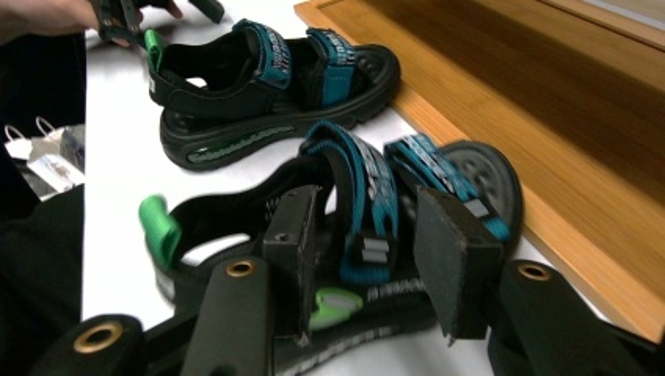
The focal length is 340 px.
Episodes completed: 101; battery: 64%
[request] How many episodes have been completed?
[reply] 101 episodes have been completed.
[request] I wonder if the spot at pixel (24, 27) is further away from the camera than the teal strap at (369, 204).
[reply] yes
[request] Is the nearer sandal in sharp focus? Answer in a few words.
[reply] No, it's somewhat blurry.
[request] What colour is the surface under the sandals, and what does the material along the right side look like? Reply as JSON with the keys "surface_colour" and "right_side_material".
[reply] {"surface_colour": "white", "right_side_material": "wood"}
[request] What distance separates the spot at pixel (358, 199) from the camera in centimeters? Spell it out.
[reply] thirteen centimetres
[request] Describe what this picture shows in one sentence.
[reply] A gripper's dark jaws are at a black sandal with teal straps, with a matching sandal behind it on a white surface and another gripper near the top left.
